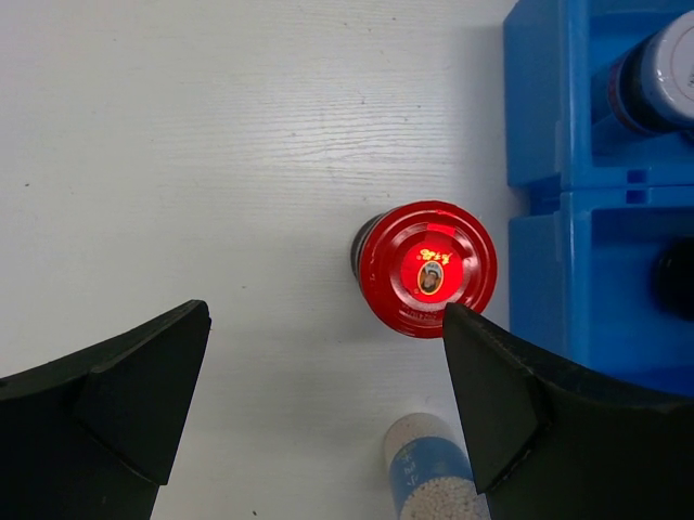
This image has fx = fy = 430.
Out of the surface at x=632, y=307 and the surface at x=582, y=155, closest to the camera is the surface at x=582, y=155.
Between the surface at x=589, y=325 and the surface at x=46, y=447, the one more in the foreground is the surface at x=46, y=447.
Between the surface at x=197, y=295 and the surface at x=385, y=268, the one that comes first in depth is the surface at x=385, y=268.
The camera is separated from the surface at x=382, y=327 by 34.0 cm.
